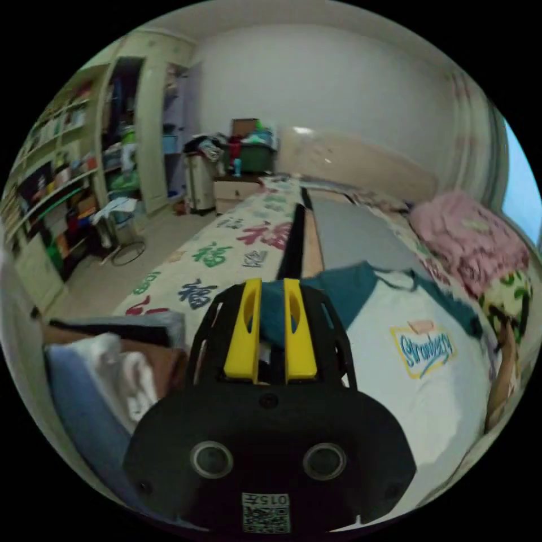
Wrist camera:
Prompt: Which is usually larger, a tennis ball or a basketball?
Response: A basketball

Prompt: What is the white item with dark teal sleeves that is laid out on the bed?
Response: It is a T-shirt.

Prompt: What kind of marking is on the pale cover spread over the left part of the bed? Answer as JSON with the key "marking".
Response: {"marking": "large Chinese-style characters in several colours"}

Prompt: From where the camera stands, is the spot at pixel (x=319, y=283) or the patterned bedspread at pixel (x=225, y=254) closer?
Response: The spot at pixel (x=319, y=283)

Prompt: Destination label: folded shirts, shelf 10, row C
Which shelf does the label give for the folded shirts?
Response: The label gives shelf 10.

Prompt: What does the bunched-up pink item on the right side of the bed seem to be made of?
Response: It seems to be made of soft fabric.

